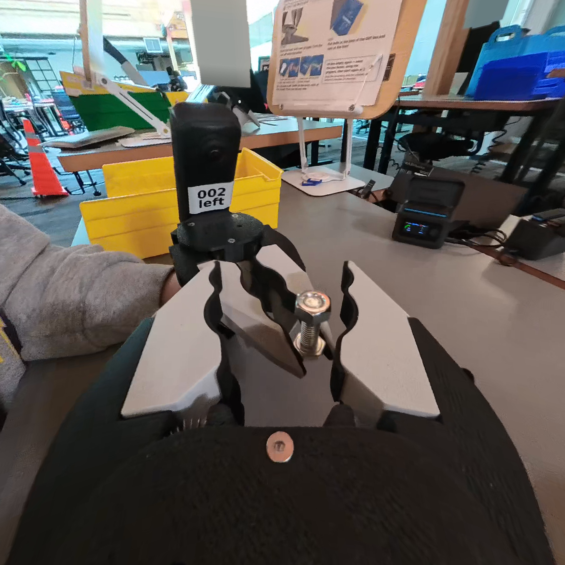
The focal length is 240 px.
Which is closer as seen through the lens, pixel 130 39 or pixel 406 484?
pixel 406 484

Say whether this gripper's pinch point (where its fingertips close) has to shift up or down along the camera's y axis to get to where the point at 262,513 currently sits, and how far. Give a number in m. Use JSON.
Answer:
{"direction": "down", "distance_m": 0.054}

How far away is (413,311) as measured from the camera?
0.905 feet

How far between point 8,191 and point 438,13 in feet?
19.646

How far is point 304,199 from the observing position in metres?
0.552

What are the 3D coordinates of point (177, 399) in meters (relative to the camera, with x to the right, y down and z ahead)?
(-0.028, 0.031, 0.063)

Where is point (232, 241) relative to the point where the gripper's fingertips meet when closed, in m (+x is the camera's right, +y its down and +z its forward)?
(-0.039, -0.020, 0.036)

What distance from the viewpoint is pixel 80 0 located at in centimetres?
38.0

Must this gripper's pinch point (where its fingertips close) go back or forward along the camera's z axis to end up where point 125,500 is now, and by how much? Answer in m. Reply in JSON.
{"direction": "back", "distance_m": 0.110}

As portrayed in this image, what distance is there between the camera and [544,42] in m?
1.307

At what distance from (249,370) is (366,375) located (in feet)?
0.576

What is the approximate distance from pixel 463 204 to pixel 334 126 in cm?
47.4

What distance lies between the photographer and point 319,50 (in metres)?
0.511

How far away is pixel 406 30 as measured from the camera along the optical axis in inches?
16.49

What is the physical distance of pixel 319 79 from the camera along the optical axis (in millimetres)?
529

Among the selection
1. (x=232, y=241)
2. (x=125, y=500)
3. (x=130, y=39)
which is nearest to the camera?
(x=125, y=500)

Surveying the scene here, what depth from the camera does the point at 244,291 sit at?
0.153 metres

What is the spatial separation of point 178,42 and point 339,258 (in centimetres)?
703.0

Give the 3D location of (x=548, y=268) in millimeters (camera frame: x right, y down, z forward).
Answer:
(366, -19, 325)

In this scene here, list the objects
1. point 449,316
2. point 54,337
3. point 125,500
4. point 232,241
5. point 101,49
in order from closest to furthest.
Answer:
1. point 125,500
2. point 232,241
3. point 54,337
4. point 449,316
5. point 101,49

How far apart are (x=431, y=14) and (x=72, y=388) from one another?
211.06 inches

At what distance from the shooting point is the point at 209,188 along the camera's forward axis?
19.2 cm

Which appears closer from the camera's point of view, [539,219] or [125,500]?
[125,500]

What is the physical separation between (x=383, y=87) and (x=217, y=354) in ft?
1.960

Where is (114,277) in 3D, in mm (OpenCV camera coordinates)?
(-161, -5, 227)

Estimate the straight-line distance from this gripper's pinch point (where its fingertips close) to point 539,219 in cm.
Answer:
40.2

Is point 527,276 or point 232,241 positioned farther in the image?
point 527,276
